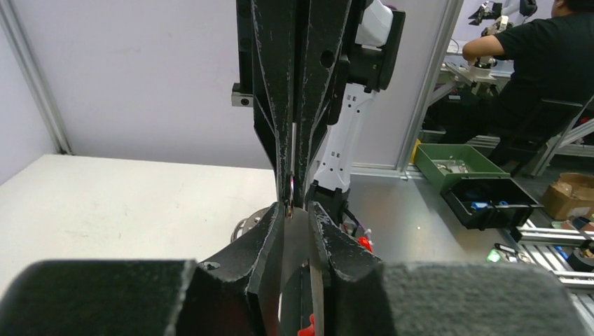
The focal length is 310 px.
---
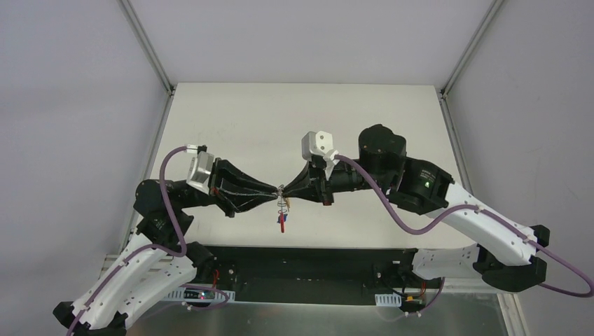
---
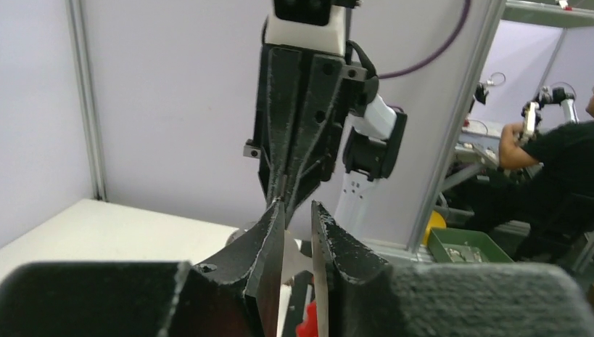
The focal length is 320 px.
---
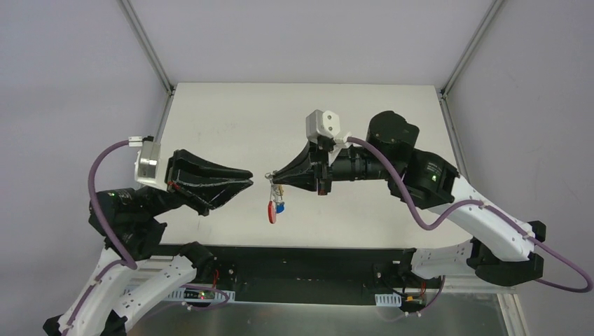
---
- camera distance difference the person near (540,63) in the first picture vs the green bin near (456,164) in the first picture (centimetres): 43.6
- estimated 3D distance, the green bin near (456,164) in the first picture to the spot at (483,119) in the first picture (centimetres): 121.2
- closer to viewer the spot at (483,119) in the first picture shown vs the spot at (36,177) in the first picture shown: spot at (36,177) in the first picture shown
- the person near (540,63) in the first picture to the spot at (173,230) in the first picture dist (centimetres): 169.6
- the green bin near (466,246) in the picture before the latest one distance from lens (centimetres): 98.6
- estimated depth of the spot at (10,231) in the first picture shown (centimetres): 60.8
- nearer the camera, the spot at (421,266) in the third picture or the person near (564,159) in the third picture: spot at (421,266) in the third picture
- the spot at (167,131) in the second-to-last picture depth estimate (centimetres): 89.3
